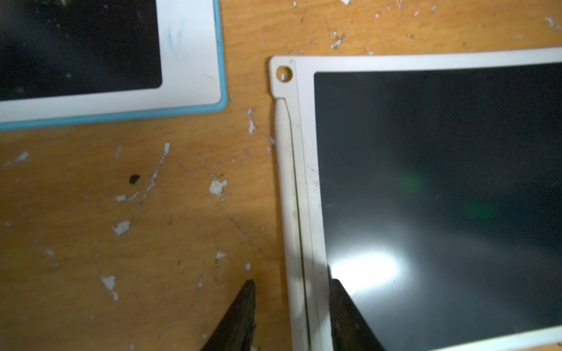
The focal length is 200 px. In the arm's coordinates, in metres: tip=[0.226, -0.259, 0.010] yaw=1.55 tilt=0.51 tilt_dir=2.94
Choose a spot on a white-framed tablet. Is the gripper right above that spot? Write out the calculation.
White-framed tablet: at (358, 277)
Where the gripper would land: (287, 287)
Offset right in the picture ≈ 0.036 m
Offset up in the picture ≈ 0.004 m
Picture right, in the arm's axes = (cos(yaw), sin(yaw)) = (cos(1.55), sin(1.55)) = (0.021, 1.000)
Picture up, in the arm's axes = (-sin(yaw), cos(yaw)) = (-1.000, 0.021)
Move = offset right * picture right + offset up * picture up = 0.036 * (0.021, 1.000) + 0.004 * (-1.000, 0.021) = (-0.003, 0.036) m
New position = tip + move = (0.226, -0.259) + (-0.003, 0.036) = (0.223, -0.223) m
Length of the move = sqrt((-0.003)^2 + 0.036^2) = 0.036 m
Lined up (within 0.02 m)? 0.036 >= 0.02, so no
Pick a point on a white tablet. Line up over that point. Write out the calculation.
White tablet: at (98, 60)
Where the gripper would land: (287, 287)
Offset right in the picture ≈ -0.089 m
Offset up in the picture ≈ 0.103 m
Picture right, in the arm's axes = (cos(yaw), sin(yaw)) = (cos(1.55), sin(1.55)) = (0.021, 1.000)
Picture up, in the arm's axes = (-sin(yaw), cos(yaw)) = (-1.000, 0.021)
Move = offset right * picture right + offset up * picture up = -0.089 * (0.021, 1.000) + 0.103 * (-1.000, 0.021) = (-0.105, -0.087) m
New position = tip + move = (0.226, -0.259) + (-0.105, -0.087) = (0.121, -0.346) m
Length of the move = sqrt((-0.105)^2 + (-0.087)^2) = 0.136 m
Lined up before moving (within 0.02 m)? 0.136 >= 0.02, so no
